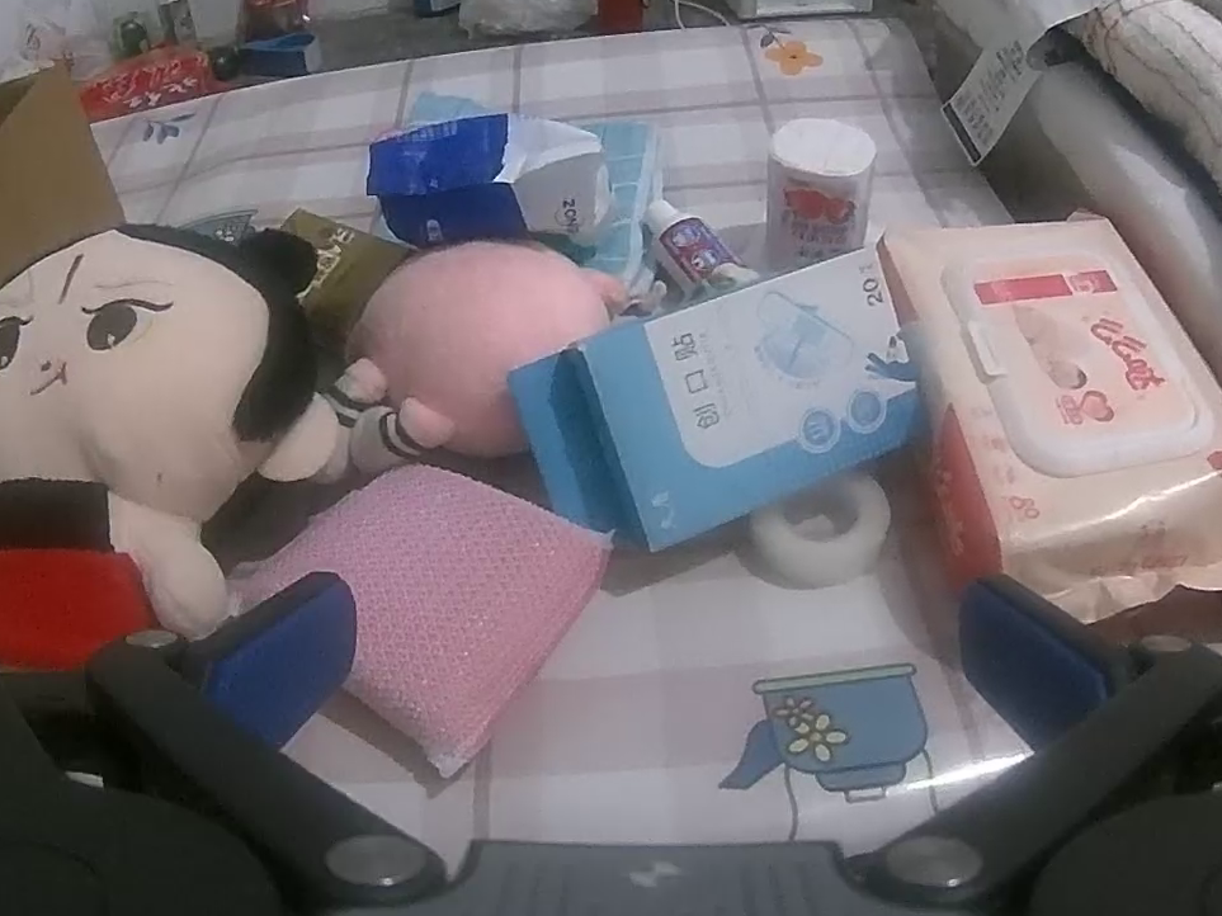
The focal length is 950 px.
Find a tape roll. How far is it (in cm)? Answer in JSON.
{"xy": [826, 532], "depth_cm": 34.9}
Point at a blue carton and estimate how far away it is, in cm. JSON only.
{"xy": [731, 411], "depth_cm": 34.5}
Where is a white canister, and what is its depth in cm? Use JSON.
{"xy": [820, 196], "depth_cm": 43.8}
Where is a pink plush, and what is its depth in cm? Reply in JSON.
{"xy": [477, 335], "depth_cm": 36.0}
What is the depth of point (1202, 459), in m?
0.301
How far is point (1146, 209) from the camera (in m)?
0.403
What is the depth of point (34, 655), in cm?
26.9
